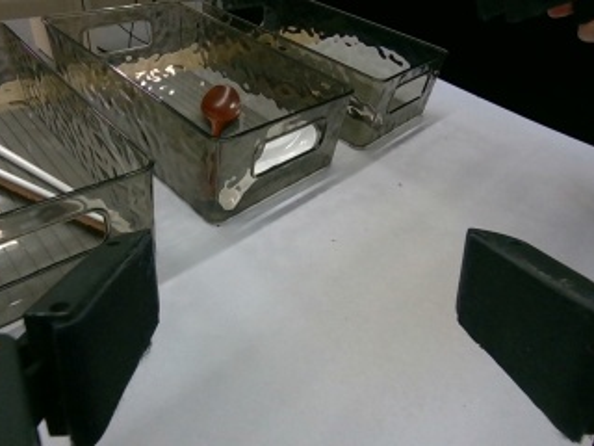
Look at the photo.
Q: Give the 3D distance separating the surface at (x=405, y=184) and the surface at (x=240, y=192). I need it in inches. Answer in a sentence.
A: Taking depth into account, the surface at (x=405, y=184) and the surface at (x=240, y=192) are 6.8 in apart.
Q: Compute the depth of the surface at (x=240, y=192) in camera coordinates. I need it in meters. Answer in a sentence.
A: The surface at (x=240, y=192) appears at a camera distance of 0.304 m.
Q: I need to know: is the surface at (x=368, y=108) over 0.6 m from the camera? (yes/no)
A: No
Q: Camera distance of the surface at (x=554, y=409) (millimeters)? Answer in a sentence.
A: The camera is separated from the surface at (x=554, y=409) by 72 mm.
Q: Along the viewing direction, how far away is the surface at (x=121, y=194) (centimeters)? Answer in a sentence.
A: The estimated depth of the surface at (x=121, y=194) from the camera is 22.1 cm.
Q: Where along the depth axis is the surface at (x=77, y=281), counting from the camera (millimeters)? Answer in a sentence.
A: From the lens, the surface at (x=77, y=281) is about 71 mm away.
